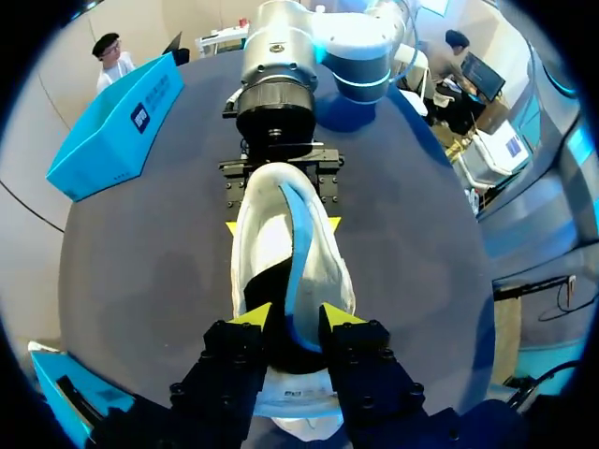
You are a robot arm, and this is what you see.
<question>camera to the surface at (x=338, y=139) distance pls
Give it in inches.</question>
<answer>12.5 in</answer>
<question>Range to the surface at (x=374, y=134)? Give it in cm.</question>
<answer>33.0 cm</answer>
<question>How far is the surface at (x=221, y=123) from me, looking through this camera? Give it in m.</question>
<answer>0.333 m</answer>
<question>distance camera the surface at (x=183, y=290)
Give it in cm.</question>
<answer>22.0 cm</answer>
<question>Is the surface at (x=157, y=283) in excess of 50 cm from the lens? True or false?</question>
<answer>False</answer>
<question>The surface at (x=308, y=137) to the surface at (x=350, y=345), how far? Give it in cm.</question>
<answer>17.5 cm</answer>
